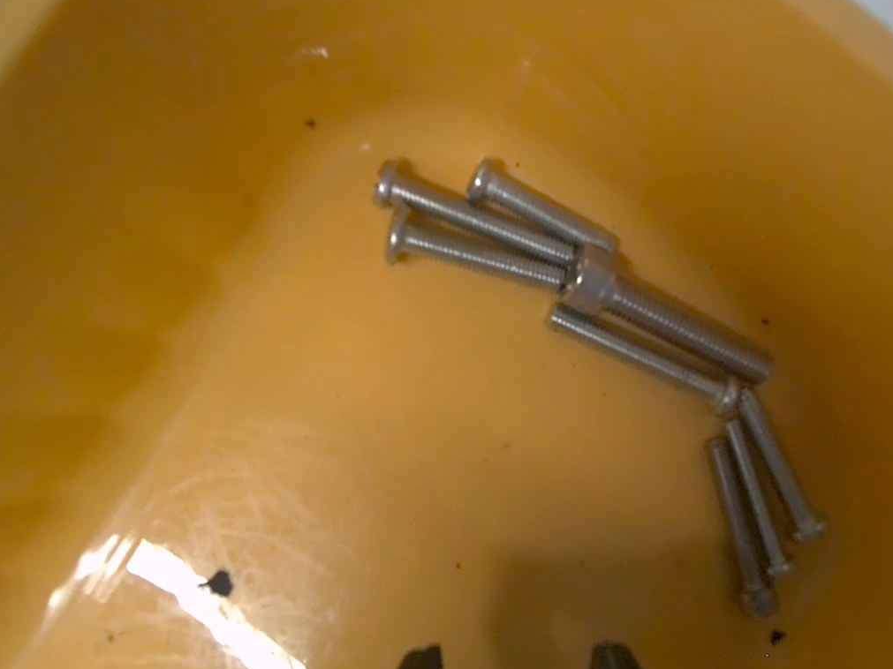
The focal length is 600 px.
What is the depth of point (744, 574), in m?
0.13
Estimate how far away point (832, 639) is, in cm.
12.2
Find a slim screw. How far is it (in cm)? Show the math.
Position in the image: (396, 186)
Endpoints: (378, 179), (566, 242)
Span in the image = sqrt((566 - 378)**2 + (242 - 179)**2) = 198 px
Physical span ~ 4.1 cm
Depth = focal length * physical span / span in the image = 600 * 4.1 / 198 = 12.4 cm
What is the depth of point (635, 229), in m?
0.13
